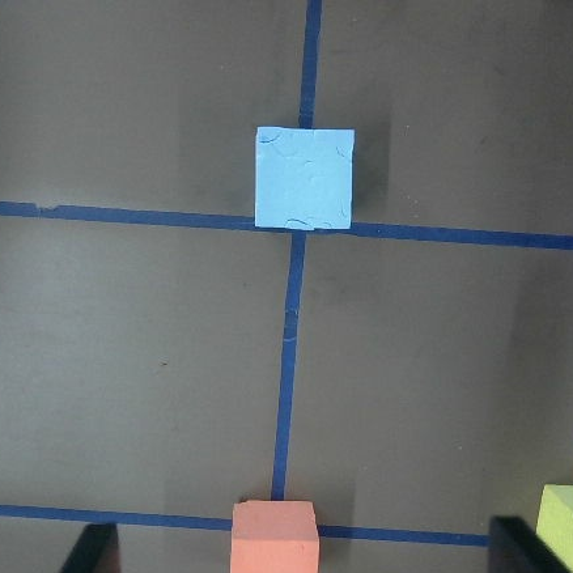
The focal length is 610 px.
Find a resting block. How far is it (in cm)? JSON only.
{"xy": [274, 563], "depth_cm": 42.3}
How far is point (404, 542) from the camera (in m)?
0.486
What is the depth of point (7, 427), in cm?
47.2
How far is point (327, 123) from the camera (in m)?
0.424
